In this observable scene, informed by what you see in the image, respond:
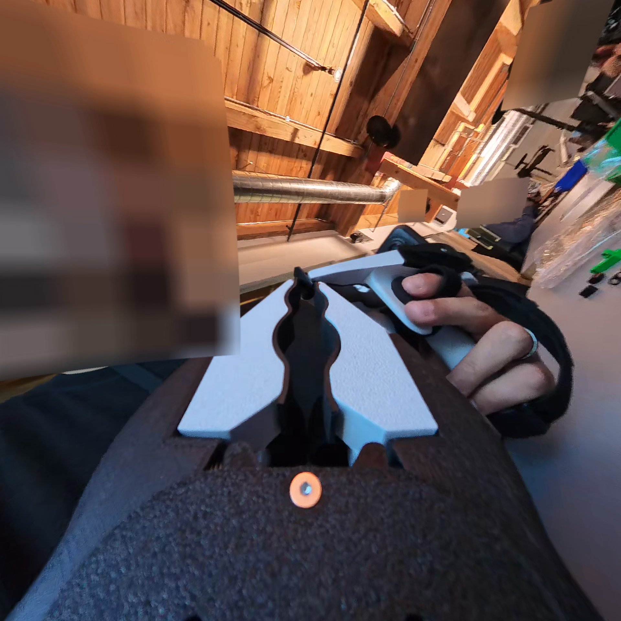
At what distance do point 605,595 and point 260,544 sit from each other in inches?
5.66

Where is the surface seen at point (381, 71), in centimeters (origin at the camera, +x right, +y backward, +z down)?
(94.3, -344.6, -315.5)

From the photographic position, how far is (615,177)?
0.408m

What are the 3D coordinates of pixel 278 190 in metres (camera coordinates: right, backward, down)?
(-0.294, -2.430, -1.114)

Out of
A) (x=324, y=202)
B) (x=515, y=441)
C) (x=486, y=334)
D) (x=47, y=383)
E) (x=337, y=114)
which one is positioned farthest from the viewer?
(x=337, y=114)

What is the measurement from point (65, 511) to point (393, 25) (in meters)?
4.283

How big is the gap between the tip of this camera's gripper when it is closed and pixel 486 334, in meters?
0.113

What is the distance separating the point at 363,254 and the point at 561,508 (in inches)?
171.90

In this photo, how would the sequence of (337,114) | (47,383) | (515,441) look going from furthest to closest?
(337,114), (47,383), (515,441)

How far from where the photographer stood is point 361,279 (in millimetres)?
162

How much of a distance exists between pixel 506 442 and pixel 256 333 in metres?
0.245

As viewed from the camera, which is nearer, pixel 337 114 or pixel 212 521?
pixel 212 521

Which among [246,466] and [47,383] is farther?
[47,383]

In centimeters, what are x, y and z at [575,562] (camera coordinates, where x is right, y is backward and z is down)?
(11.3, -11.1, 10.8)

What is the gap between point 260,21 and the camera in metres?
2.177

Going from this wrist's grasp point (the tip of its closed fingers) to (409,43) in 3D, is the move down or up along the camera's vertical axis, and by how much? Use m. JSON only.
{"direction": "up", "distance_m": 3.191}

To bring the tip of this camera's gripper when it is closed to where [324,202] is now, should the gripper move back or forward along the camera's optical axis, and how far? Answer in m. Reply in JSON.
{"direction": "forward", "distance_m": 2.926}

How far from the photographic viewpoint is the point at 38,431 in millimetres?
248

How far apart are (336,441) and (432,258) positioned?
141 mm

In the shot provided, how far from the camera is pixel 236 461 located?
57 millimetres

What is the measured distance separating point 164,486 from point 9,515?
27.6cm

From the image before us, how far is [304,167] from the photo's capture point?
3.610 m

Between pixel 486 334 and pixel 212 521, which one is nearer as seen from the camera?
pixel 212 521

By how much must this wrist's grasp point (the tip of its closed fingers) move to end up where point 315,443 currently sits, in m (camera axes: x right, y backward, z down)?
(0.005, -0.102, 0.145)

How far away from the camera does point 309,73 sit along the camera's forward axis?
276.7 cm

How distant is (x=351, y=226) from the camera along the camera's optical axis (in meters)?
4.484

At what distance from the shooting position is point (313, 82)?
2.871 m
